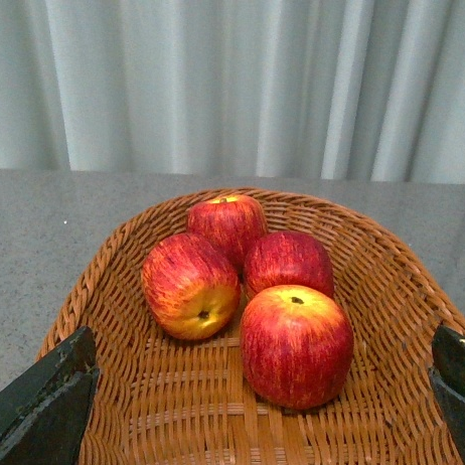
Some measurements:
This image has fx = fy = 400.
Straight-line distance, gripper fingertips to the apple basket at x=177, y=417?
16.5 centimeters

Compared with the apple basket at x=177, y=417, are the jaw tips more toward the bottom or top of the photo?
top

